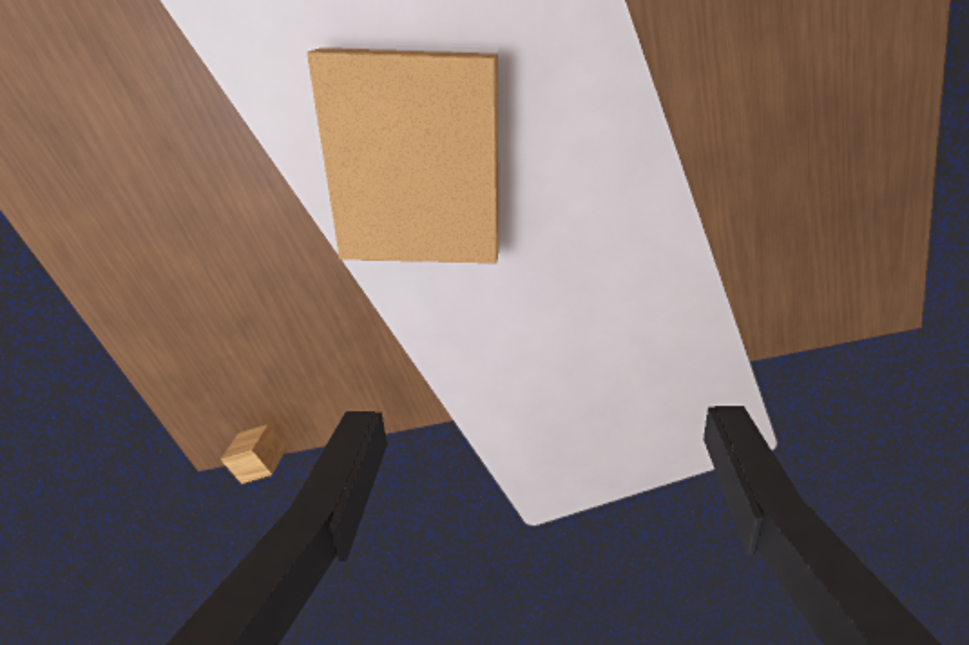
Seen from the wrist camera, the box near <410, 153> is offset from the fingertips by 8 centimeters left.
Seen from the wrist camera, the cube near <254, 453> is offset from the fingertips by 23 centimeters left.
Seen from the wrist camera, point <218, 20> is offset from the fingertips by 19 centimeters left.
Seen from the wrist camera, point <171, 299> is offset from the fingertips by 27 centimeters left.
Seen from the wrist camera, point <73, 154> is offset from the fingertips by 30 centimeters left.
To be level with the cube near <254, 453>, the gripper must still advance 22 centimeters.
